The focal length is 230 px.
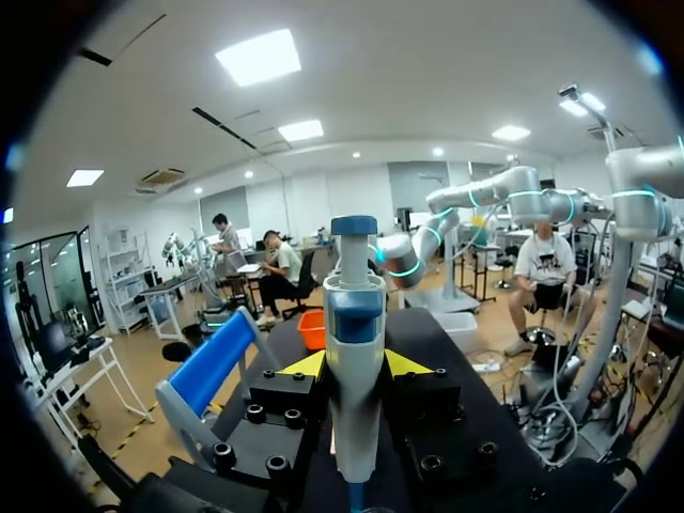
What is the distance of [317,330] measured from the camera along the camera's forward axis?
2.384 feet

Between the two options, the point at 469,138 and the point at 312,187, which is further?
the point at 312,187

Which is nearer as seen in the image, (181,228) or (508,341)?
(508,341)

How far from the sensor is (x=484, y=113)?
2381 mm

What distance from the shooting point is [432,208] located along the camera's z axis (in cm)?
92.4

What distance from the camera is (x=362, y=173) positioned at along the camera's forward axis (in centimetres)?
534.4

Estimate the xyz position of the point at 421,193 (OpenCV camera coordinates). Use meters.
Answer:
(1.801, -1.900, 5.512)

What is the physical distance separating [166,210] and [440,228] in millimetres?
5980

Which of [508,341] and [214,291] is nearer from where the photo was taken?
[508,341]

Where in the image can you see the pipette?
(355,364)

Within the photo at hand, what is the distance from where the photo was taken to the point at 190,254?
2364mm

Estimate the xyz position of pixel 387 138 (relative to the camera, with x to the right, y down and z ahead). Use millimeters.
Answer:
(634, -2328, 3609)

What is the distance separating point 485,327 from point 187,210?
6977 mm

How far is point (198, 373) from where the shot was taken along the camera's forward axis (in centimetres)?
25.5

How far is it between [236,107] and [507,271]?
4.754 meters

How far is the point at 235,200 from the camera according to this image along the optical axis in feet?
17.493

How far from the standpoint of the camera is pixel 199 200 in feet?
17.186

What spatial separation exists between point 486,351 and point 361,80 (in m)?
2.857
